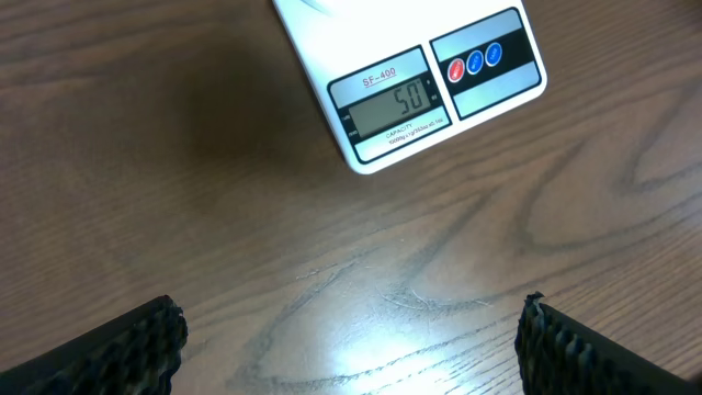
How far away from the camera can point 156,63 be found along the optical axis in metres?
0.23

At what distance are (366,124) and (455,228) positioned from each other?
0.10 m

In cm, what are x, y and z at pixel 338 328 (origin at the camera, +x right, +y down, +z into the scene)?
(-1.1, 8.6, 23.5)

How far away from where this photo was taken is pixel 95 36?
0.22 meters

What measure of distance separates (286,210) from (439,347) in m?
0.14

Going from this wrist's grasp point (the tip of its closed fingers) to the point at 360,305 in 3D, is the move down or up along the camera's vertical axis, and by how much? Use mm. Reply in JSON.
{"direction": "down", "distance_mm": 38}

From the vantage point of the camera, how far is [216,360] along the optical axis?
0.736ft

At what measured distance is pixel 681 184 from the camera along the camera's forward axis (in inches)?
10.71

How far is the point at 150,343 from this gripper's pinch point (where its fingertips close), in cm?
4.9

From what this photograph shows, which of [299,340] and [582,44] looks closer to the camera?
[299,340]

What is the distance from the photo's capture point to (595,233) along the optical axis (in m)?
0.26

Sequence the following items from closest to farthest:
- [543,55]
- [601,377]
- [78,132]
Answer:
[601,377]
[78,132]
[543,55]

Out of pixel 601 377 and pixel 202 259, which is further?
pixel 202 259

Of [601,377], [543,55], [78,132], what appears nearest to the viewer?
[601,377]

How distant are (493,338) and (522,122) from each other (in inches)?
6.12

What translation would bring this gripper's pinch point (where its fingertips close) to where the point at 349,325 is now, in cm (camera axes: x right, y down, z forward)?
(-0.3, 5.1, 14.1)

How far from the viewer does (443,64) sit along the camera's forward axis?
230 mm

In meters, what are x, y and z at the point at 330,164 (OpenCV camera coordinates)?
(-0.016, -0.023, 0.239)

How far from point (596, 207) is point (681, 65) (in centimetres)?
13.5

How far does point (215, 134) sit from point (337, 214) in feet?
0.31

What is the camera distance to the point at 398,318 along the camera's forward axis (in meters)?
0.24

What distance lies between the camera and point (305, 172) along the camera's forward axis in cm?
23.6

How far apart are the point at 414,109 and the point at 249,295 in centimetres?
16.0

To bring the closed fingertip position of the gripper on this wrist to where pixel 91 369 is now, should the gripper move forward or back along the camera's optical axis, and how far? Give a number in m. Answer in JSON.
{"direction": "back", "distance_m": 0.030}

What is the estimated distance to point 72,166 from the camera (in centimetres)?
21.8

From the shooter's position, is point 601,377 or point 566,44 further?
point 566,44

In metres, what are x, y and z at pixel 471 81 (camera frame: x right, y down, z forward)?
(0.077, -0.076, 0.234)
